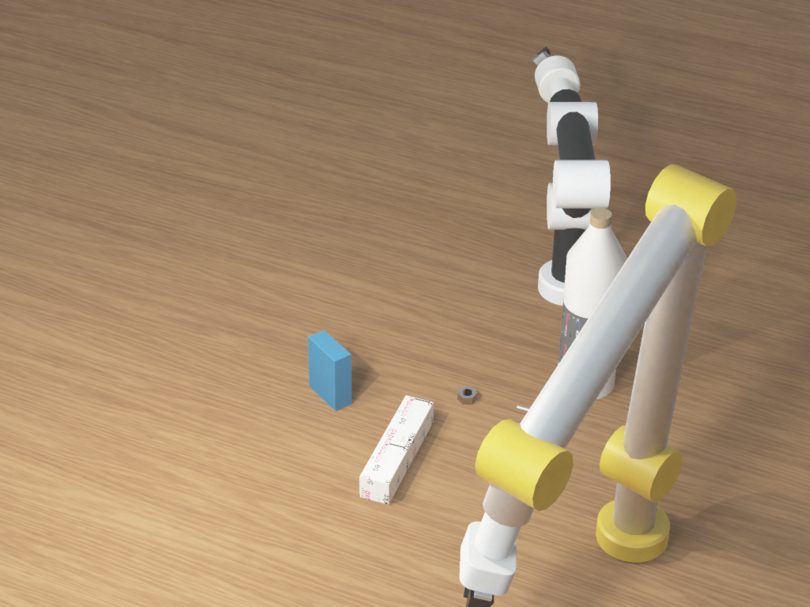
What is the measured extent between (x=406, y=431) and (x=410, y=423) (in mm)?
19

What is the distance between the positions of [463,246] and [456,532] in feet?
2.25

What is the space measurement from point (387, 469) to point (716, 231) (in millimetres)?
623

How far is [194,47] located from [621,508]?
1576 mm

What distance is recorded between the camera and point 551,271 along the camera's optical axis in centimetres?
286.4

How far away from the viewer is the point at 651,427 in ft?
7.47

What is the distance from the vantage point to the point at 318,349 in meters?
2.61

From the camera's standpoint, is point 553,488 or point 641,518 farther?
point 641,518

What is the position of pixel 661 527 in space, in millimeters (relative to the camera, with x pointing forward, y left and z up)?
(2397, -350, -306)

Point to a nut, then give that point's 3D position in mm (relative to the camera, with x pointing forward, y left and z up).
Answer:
(467, 395), at (2670, -94, -140)

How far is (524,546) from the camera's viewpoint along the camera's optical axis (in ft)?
7.92

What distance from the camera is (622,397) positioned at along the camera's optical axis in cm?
267.1

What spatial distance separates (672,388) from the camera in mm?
2250

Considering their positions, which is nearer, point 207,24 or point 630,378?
point 630,378

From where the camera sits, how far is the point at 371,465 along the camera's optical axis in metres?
2.48

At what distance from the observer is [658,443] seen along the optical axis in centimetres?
229.5

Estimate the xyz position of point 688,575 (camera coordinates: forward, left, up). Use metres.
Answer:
(2.373, -0.383, -0.368)

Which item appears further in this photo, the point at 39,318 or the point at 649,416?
the point at 39,318
